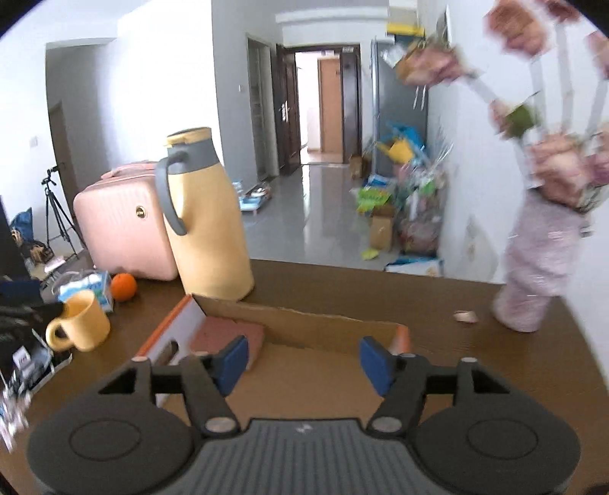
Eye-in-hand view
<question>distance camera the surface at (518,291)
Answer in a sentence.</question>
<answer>From the viewpoint of this photo, the surface at (518,291) is 0.387m away.</answer>
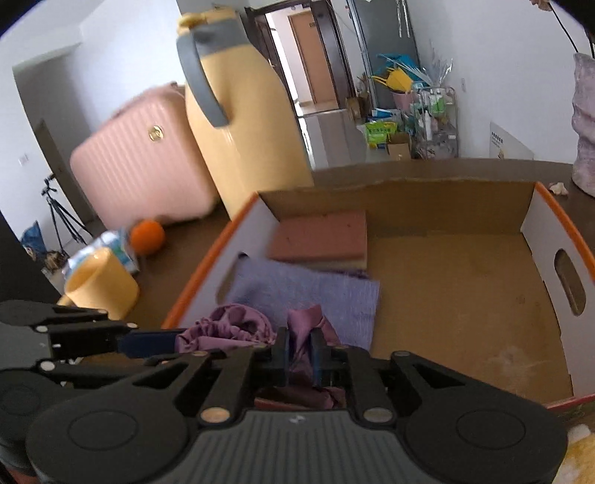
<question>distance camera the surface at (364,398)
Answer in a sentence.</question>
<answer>From the viewpoint of this photo, the surface at (364,398) is 0.068m away.</answer>
